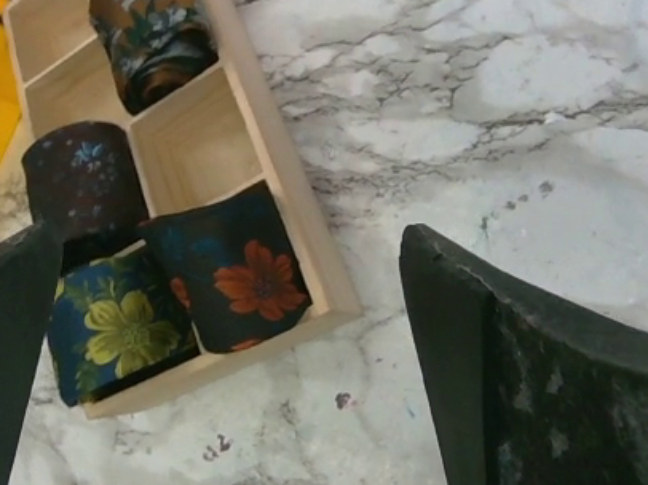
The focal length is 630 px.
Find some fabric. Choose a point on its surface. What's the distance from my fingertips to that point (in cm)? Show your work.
Where the fingertips would meet: pixel (226, 238), depth ~ 14.9 cm
Fabric: pixel (225, 256), depth ~ 29.3 cm
Ahead = object depth - fingertip depth = 29.3 - 14.9 = 14.4 cm
Right of the fingertips ~ -0.6 cm
Down from the fingertips ~ 2.7 cm
Total distance = sqrt(ahead**2 + right**2 + down**2) = sqrt(14.4**2 + (-0.6)**2 + 2.7**2) = 14.7 cm
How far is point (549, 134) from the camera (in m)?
0.323
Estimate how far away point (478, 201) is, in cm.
33.1
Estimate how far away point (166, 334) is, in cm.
32.3
